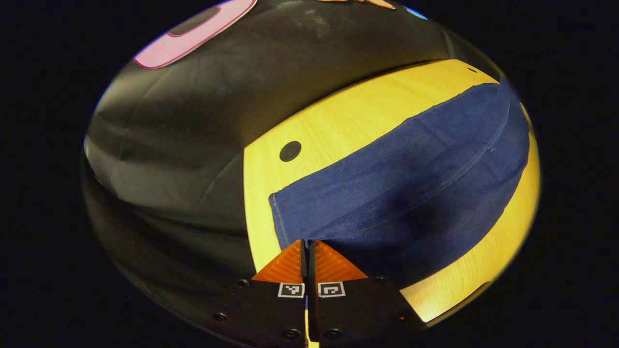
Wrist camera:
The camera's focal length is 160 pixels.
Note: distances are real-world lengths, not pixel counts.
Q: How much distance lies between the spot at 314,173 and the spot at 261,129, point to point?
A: about 242 millimetres
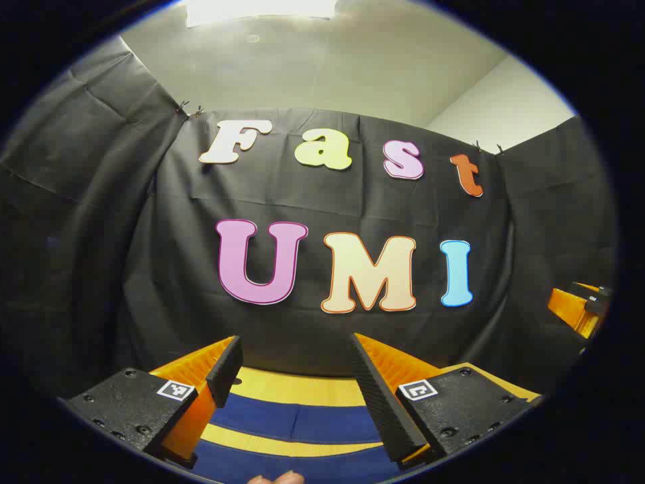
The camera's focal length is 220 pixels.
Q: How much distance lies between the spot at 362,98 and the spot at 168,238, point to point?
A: about 2070 millimetres
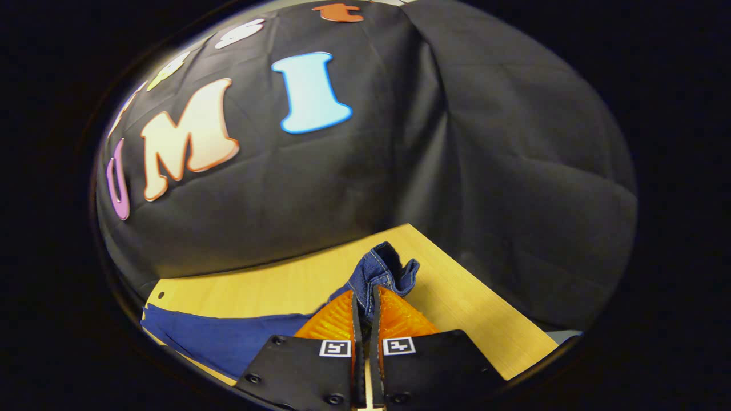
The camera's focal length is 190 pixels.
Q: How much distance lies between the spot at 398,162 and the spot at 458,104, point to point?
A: about 313 millimetres
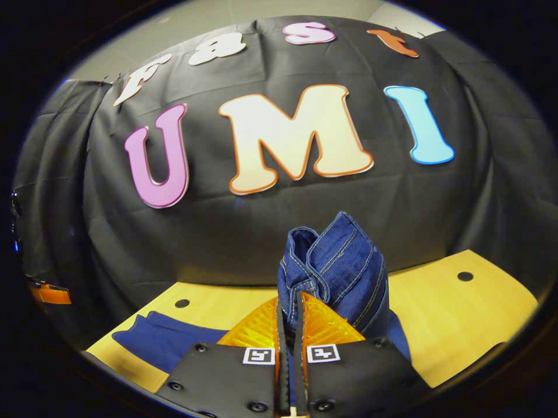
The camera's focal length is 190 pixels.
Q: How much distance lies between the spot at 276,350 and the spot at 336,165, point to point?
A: about 447 millimetres
